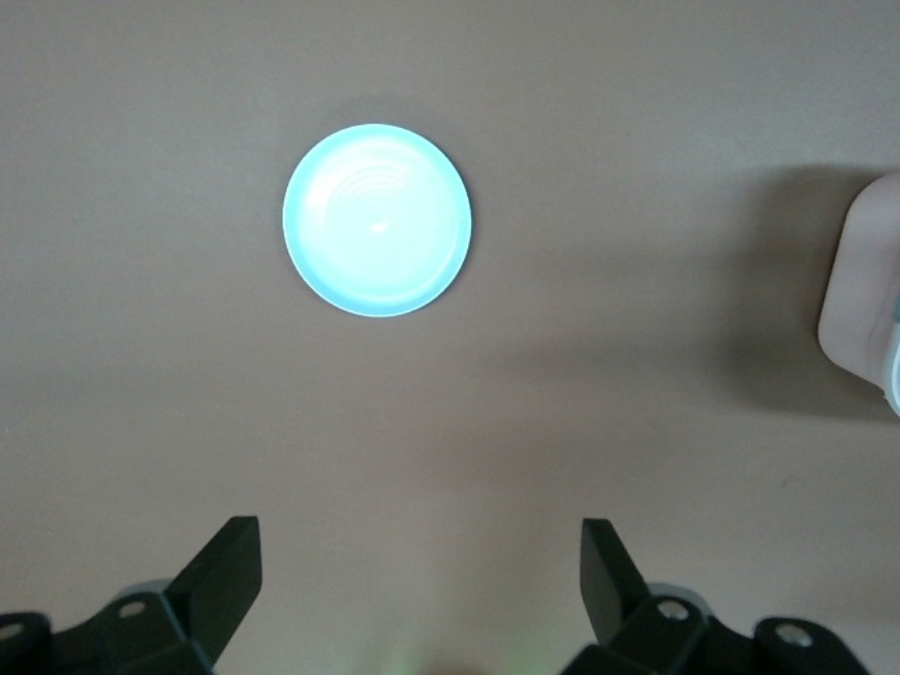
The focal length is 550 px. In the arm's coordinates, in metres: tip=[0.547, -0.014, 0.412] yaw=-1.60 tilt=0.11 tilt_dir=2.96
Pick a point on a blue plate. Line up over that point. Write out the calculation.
Blue plate: at (376, 220)
Spot straight below the gripper: (451, 323)
Offset right in the picture: about -0.074 m
Offset up in the picture: about 0.107 m
Picture right, in the arm's axes = (cos(yaw), sin(yaw)) = (cos(-1.60), sin(-1.60)) = (-0.029, -1.000)
Picture up, in the arm's axes = (-sin(yaw), cos(yaw)) = (1.000, -0.029)
Move = offset right * picture right + offset up * picture up = -0.074 * (-0.029, -1.000) + 0.107 * (1.000, -0.029) = (0.109, 0.071) m
Target = tip + move = (0.547, -0.014) + (0.109, 0.071) = (0.656, 0.057) m
Distance to move = sqrt(0.109^2 + 0.071^2) = 0.130 m
Lined up to begin with (within 0.02 m)? 0.130 >= 0.02, so no
